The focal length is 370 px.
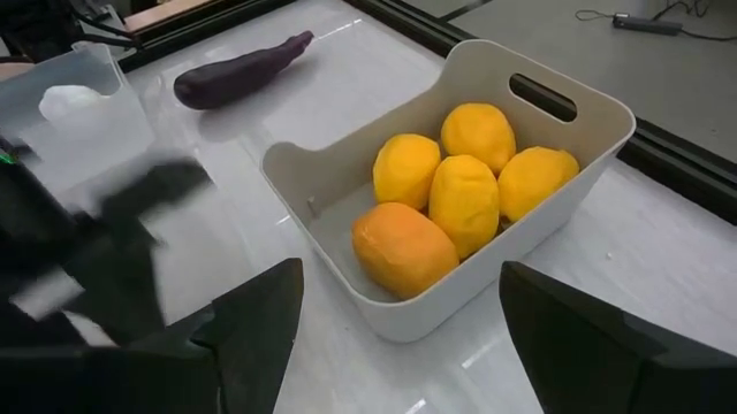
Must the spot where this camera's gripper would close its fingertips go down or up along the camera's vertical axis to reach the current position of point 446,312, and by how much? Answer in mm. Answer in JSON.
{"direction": "down", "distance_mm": 42}

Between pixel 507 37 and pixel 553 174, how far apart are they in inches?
79.88

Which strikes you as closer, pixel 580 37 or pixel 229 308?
pixel 229 308

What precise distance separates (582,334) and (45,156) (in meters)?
0.436

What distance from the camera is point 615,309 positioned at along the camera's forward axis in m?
0.075

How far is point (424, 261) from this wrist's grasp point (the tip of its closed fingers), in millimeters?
104

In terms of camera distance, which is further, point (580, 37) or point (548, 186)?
point (580, 37)

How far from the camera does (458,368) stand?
219 mm

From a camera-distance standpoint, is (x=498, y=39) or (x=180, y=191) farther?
(x=498, y=39)

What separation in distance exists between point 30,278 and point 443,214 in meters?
0.211

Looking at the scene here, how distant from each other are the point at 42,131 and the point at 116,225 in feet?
0.814

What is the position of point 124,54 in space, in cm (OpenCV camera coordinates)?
(-32.5, -20.2, 48.6)

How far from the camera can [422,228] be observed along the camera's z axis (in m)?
0.220

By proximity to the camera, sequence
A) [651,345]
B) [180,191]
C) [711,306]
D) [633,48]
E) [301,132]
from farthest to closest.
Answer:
[633,48] → [301,132] → [711,306] → [180,191] → [651,345]

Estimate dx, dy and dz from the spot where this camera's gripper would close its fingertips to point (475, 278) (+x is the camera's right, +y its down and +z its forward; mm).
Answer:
(45, 19, 91)

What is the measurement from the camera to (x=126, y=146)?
0.370 metres

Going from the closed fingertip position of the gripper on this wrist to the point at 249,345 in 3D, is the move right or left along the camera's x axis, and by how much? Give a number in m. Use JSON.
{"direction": "left", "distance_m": 0.033}

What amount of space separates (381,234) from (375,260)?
0.016 metres

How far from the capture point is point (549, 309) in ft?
0.270

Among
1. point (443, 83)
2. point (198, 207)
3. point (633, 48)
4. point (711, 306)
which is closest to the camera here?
point (711, 306)

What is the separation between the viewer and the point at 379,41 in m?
0.458

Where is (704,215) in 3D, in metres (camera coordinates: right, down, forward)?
(0.231, 0.005, 0.258)

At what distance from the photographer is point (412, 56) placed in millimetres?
429

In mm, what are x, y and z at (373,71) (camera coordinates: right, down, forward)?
(2, -154, 421)

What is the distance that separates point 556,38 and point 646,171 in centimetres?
196.9

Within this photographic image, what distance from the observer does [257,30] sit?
1.708 feet

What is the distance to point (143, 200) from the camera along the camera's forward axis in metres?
0.169
